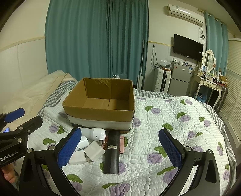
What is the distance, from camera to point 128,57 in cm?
197.5

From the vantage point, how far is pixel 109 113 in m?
0.243

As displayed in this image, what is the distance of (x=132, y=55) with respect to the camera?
1.918m

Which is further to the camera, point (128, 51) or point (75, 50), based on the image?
point (128, 51)

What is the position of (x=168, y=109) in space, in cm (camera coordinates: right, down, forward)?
(21.9, 3.6, 38.3)

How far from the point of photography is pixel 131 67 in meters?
2.049

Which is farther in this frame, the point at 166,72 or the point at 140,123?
the point at 166,72

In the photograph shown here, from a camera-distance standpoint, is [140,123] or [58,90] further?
[58,90]

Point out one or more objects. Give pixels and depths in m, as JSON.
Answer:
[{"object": "empty open cardboard box", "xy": [101, 104], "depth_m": 0.415}, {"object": "black cylinder", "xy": [112, 152], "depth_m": 0.230}]

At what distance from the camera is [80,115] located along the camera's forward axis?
257 mm

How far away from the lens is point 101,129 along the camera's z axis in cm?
27.9

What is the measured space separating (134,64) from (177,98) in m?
1.820

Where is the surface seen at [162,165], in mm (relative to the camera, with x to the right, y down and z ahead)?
(119, 177, 193)

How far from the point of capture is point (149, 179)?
154 mm

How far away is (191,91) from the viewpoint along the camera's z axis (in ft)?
5.480

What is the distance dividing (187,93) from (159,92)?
5.838 ft

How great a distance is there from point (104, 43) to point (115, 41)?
0.290 metres

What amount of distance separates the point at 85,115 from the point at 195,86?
2.261 metres
